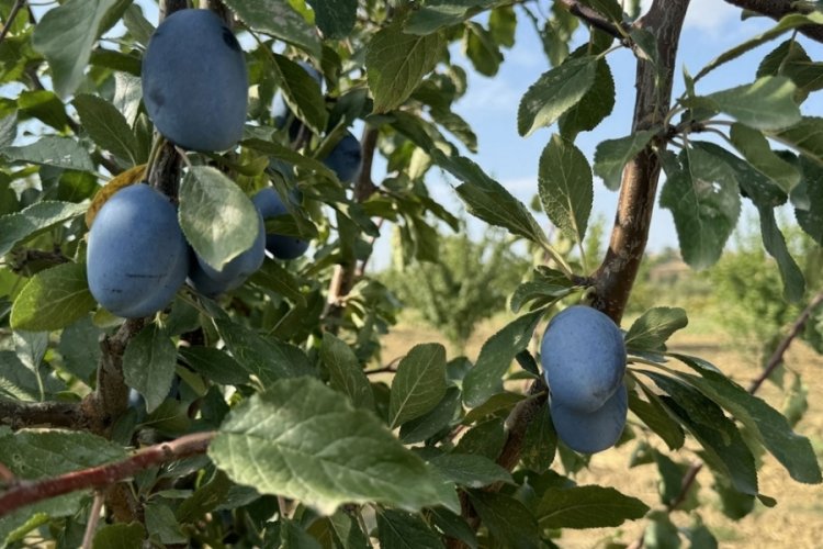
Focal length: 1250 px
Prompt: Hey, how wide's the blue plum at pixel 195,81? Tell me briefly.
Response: My estimate is 3.6 centimetres.

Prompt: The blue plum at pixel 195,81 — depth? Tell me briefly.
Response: It's 42.2 centimetres away.

